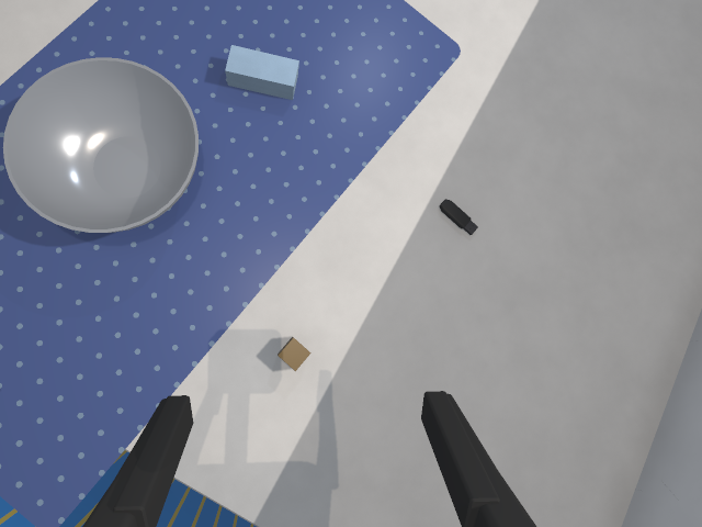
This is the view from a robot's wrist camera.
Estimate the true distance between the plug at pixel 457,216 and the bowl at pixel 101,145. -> 39 centimetres
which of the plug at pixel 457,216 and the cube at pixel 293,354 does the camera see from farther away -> the plug
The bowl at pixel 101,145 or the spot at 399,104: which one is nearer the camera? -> the bowl at pixel 101,145
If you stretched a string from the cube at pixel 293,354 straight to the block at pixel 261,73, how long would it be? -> 30 centimetres
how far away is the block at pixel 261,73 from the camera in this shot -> 40 centimetres
